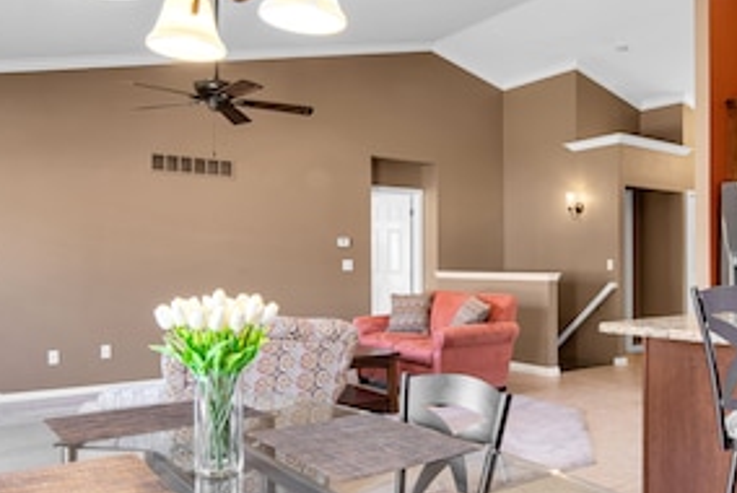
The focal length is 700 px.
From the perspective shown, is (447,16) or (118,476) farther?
(447,16)

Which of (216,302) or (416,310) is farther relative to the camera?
(416,310)

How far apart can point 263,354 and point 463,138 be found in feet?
16.5

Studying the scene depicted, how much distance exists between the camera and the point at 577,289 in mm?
7517

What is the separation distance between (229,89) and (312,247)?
9.26 feet

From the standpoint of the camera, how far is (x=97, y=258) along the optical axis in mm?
6459

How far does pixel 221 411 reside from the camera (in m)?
1.62

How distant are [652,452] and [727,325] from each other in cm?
91

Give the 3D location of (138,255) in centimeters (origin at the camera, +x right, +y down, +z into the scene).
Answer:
(-194, 9, 659)

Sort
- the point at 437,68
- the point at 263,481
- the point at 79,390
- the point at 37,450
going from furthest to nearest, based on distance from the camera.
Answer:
the point at 437,68
the point at 79,390
the point at 37,450
the point at 263,481

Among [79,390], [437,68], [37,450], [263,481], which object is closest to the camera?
[263,481]

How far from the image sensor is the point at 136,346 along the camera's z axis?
21.4 ft

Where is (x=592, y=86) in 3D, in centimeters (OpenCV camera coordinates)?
(262, -184, 781)

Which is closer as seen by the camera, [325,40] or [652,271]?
[325,40]

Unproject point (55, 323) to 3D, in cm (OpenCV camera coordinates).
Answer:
(-251, 64, 632)

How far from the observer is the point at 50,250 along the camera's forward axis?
633 cm

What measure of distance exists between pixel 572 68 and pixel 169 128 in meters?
4.21

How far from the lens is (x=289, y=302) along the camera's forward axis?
7.13 metres

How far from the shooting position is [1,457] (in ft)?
6.22

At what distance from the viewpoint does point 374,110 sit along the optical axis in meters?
7.59

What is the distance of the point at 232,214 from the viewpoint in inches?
273

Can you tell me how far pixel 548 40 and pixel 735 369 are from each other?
19.3 feet

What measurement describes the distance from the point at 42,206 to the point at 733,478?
5.79m
